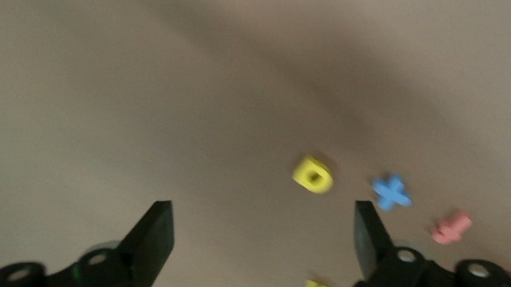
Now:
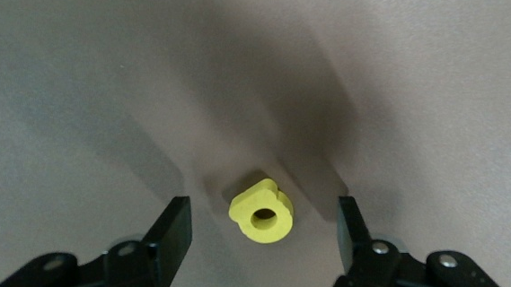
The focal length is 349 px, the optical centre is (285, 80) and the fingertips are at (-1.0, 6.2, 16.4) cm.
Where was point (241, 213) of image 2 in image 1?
[298, 175]
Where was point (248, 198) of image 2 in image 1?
[302, 168]
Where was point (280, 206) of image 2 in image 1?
[320, 170]
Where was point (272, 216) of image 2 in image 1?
[319, 177]
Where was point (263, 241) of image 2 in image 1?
[316, 192]
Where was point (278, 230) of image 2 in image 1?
[323, 183]
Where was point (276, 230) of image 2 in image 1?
[322, 185]
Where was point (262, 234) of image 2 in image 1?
[314, 188]
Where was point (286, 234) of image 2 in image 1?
[330, 189]
